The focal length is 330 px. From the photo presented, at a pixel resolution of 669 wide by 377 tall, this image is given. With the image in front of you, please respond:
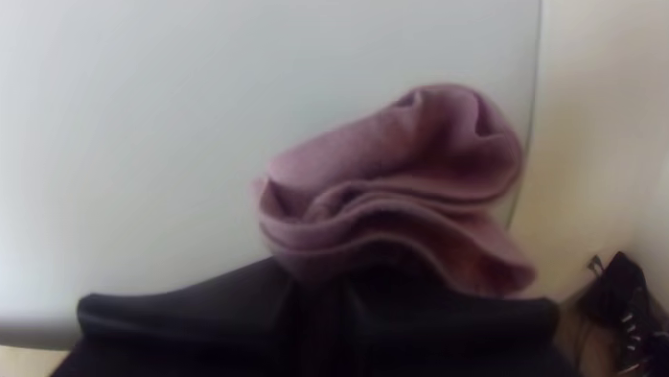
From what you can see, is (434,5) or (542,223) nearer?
(434,5)

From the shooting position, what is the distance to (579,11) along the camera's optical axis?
348 mm

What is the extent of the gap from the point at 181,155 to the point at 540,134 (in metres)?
0.53

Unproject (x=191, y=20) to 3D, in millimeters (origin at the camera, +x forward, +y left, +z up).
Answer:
(259, 134, 157)

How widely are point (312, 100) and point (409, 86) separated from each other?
11.4 centimetres

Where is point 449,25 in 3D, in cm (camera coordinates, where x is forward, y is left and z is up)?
(32.8, -13.4, 18.4)

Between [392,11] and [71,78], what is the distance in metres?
0.35

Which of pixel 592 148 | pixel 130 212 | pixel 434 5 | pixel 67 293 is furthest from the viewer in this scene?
pixel 592 148

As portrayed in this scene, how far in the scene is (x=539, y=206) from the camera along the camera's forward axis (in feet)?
1.86

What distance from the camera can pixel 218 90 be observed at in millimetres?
307

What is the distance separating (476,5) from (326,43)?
0.19 m

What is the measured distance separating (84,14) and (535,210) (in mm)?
764

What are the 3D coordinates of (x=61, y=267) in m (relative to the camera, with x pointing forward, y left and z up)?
(0.367, 0.416, -0.131)

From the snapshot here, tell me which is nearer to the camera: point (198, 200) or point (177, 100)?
point (177, 100)

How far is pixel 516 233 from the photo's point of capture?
23.11 inches

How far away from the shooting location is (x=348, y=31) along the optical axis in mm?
308

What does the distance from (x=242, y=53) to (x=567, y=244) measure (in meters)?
0.84

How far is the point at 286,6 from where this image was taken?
0.912 ft

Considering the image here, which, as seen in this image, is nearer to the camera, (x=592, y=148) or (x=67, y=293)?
(x=67, y=293)

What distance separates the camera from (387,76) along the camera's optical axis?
347 millimetres

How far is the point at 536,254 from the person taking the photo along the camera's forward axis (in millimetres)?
651

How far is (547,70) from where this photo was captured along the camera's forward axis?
39.7 cm

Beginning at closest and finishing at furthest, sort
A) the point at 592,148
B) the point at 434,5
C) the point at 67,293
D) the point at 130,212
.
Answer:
the point at 434,5 → the point at 130,212 → the point at 67,293 → the point at 592,148
